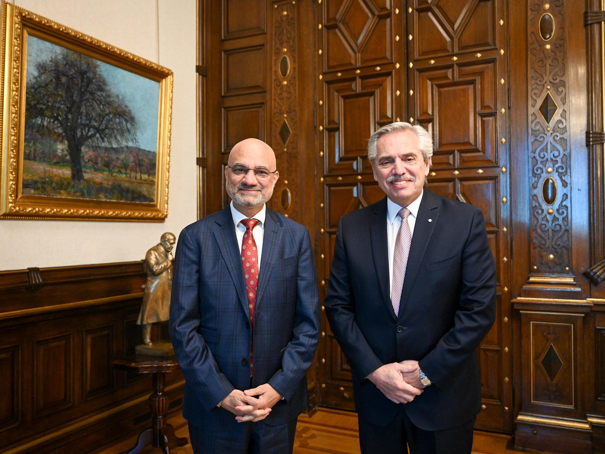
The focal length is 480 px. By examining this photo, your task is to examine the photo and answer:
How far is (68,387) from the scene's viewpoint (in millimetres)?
3136

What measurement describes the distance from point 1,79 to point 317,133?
231 cm

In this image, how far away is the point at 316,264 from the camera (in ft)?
13.2

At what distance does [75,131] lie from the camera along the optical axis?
316 cm

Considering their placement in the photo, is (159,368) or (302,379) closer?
(302,379)

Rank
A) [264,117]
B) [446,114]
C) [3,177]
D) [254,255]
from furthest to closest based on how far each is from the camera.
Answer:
[264,117]
[446,114]
[3,177]
[254,255]

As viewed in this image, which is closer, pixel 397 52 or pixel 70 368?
pixel 70 368

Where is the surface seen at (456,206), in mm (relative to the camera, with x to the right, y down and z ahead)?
(644, -84, 2000)

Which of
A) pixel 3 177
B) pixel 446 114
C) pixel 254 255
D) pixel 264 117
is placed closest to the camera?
pixel 254 255

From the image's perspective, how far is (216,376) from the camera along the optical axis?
1.77 meters

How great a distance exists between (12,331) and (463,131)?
130 inches

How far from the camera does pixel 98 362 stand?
335 cm

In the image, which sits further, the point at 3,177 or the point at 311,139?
the point at 311,139

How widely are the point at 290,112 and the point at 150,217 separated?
58.7 inches

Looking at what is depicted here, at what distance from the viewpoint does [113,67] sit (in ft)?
11.3

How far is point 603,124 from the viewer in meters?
3.22

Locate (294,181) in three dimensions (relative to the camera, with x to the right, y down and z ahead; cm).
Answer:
(-7, -40, 418)

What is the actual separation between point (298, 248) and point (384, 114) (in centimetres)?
221

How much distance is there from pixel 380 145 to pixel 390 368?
0.90m

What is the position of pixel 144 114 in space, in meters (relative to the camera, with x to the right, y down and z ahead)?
(-1.23, -0.87, 3.72)

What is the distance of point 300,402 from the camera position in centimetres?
198

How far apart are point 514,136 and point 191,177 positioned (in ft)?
8.85

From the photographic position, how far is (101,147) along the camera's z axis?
11.0 ft
